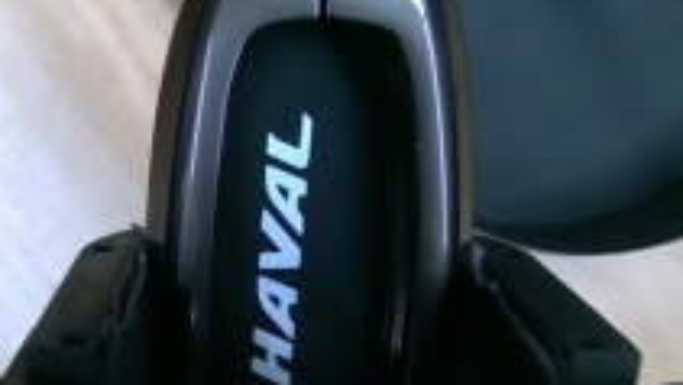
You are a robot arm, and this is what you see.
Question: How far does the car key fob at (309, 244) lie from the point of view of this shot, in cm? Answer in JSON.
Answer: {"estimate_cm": 7.9}

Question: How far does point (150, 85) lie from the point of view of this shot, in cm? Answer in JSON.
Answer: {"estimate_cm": 17.3}

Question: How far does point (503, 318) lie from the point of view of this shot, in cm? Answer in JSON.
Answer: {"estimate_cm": 7.8}

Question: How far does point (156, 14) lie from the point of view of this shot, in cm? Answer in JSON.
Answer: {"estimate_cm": 17.0}

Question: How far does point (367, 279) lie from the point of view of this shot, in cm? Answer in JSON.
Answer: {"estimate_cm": 8.1}

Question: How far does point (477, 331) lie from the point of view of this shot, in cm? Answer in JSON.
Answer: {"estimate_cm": 8.3}

